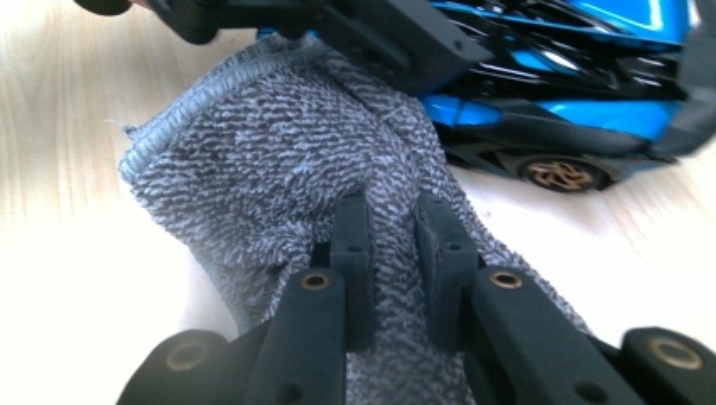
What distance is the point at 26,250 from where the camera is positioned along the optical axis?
153 mm

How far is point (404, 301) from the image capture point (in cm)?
7.4

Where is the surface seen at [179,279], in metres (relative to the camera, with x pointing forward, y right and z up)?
(0.136, -0.066, -0.029)

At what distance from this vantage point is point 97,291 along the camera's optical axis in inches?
5.53

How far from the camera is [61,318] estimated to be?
0.140 meters

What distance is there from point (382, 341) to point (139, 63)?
0.588 ft

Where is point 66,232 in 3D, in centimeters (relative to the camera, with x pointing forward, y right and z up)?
(15.2, -12.2, -1.3)

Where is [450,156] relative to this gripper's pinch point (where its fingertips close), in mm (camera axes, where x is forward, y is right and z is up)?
(14, 23, 22)

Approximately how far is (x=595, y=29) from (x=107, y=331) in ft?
0.621

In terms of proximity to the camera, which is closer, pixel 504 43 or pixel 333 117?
pixel 333 117

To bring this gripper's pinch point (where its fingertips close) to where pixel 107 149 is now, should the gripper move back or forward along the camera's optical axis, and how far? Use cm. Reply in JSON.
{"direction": "forward", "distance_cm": 5.0}

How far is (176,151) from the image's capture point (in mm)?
74

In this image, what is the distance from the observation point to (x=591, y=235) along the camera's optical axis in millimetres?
114

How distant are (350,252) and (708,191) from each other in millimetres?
120

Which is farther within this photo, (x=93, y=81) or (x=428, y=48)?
(x=93, y=81)

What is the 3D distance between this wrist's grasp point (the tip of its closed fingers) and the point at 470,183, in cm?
3.6

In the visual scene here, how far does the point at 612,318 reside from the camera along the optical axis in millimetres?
106

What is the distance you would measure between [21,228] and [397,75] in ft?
0.570

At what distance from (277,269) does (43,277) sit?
128mm

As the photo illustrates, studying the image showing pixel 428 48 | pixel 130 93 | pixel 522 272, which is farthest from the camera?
pixel 130 93

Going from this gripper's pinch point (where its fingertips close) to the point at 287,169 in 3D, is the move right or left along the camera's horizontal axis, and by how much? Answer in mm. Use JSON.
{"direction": "left", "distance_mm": 24}

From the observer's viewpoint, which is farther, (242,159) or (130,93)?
(130,93)

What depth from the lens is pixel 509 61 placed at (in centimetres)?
10.4

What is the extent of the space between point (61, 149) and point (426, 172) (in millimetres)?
173

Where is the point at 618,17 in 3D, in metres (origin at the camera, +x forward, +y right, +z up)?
(0.105, 0.075, 0.053)

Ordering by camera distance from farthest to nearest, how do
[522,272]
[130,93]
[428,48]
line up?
[130,93] > [428,48] > [522,272]

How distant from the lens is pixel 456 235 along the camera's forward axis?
0.231 feet
